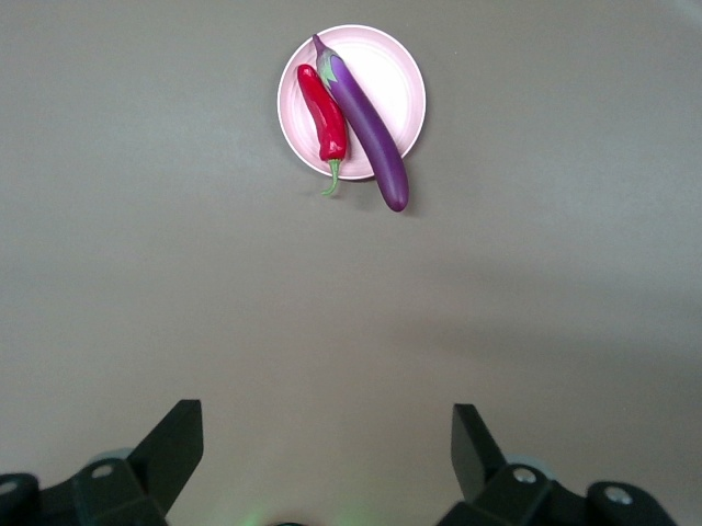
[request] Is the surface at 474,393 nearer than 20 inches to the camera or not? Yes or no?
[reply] No.
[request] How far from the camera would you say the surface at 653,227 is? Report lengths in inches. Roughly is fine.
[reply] Roughly 24 inches.
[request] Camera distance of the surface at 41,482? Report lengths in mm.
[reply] Roughly 705 millimeters.
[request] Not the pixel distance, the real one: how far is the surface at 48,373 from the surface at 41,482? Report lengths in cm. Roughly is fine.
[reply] Roughly 20 centimeters.
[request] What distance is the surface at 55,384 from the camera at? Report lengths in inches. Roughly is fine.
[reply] Roughly 27 inches.
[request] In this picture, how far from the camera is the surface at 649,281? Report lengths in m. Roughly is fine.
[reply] Roughly 0.61 meters.
